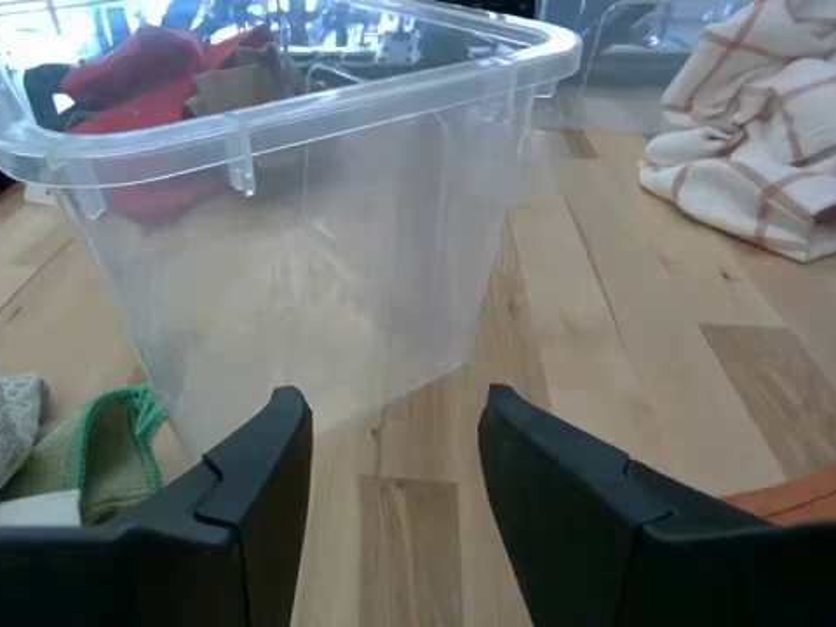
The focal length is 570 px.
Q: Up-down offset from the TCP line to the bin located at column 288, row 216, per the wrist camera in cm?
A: It's 2.9 centimetres up.
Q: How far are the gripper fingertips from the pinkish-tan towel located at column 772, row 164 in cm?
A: 42.0 centimetres, roughly.
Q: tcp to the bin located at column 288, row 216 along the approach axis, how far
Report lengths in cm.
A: I'd say 6.1 centimetres.
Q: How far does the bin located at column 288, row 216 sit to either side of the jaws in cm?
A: My estimate is 2.5 centimetres left.
